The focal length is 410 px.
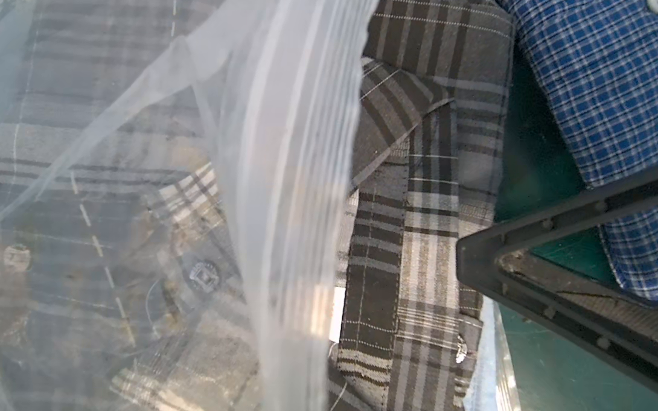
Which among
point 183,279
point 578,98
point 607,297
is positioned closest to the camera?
point 607,297

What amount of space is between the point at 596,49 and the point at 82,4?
0.778 feet

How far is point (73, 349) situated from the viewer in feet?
0.542

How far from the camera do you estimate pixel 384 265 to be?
17.6cm

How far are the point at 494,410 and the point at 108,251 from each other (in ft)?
0.579

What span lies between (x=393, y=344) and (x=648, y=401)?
13.3 centimetres

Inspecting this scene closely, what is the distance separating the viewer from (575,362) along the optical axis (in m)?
0.209

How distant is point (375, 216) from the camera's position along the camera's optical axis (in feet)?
0.582

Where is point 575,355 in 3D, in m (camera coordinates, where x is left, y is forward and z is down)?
(-0.116, 0.209, 0.066)

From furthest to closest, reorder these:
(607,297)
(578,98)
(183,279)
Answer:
(578,98)
(183,279)
(607,297)

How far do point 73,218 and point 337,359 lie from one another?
0.124 metres

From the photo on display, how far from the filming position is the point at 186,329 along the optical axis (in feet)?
0.524

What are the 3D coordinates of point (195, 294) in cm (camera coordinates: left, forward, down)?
(5.3, 15.9, 3.2)

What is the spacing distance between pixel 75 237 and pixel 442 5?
0.187 m

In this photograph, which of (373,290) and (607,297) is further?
(373,290)

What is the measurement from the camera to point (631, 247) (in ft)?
0.612

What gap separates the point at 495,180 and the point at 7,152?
221 millimetres

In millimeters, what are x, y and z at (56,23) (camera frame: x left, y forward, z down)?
(132, 180, -83)

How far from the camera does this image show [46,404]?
169 millimetres

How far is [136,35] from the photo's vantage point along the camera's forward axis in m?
0.175

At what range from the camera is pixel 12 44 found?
0.187 m

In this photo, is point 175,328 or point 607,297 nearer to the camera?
point 607,297

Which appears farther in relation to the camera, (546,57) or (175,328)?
(546,57)
